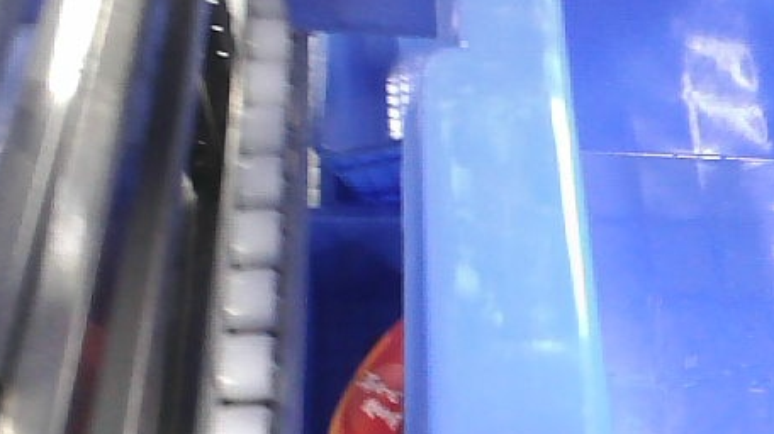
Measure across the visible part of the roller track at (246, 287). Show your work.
True size ≈ 4.3 cm
Endpoints: (216, 284), (302, 294)
Size in pixels = sqrt((302 - 216)^2 + (294 - 284)^2) = 87 px
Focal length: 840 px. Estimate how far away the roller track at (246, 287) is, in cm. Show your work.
Distance = focal length * true size / size in pixels = 840 * 4.3 / 87 = 41.5 cm
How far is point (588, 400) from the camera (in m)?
0.089
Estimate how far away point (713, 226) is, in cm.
31.7
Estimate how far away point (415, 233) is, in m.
0.102
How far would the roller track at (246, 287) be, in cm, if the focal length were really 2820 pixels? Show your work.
Distance = focal length * true size / size in pixels = 2820 * 4.3 / 87 = 139.4 cm
